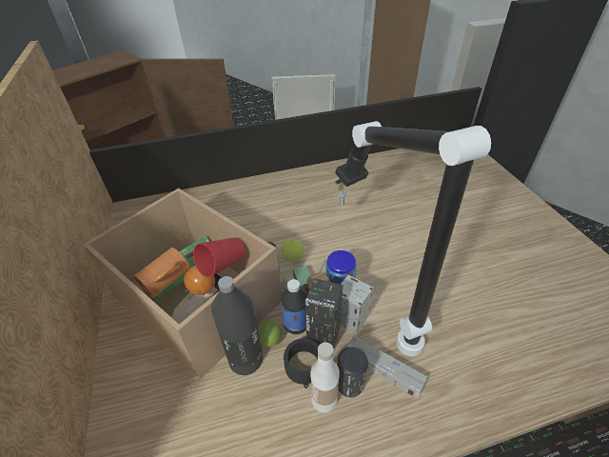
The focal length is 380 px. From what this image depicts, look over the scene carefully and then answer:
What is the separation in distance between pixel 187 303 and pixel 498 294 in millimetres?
875

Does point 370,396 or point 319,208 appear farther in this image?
point 319,208

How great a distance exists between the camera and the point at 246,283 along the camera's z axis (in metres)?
0.915

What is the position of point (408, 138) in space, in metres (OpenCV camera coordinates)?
(0.197, -0.170, 0.719)

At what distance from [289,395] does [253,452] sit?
14.2 centimetres

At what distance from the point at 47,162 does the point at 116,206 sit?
490mm

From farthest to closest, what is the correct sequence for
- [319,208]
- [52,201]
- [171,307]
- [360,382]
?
[319,208]
[171,307]
[52,201]
[360,382]

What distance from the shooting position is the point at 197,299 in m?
1.027

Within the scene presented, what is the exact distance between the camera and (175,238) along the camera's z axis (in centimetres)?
120.6

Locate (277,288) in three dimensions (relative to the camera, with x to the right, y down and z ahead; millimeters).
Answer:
(-75, 166, 1048)

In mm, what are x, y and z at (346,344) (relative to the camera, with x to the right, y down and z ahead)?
(111, 303, 997)

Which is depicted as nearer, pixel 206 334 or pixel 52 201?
pixel 206 334

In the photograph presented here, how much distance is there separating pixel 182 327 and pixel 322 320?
0.315 m

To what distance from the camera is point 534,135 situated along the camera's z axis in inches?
88.17

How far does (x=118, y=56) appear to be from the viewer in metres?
2.000

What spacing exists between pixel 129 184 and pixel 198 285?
670 millimetres

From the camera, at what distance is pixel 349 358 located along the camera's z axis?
0.838m

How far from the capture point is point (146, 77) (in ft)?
6.630

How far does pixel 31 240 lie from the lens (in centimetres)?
80.0

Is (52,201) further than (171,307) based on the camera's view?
No

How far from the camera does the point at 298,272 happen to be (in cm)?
113.6

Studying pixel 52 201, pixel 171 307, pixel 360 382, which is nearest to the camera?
pixel 360 382

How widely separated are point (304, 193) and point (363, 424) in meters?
0.845
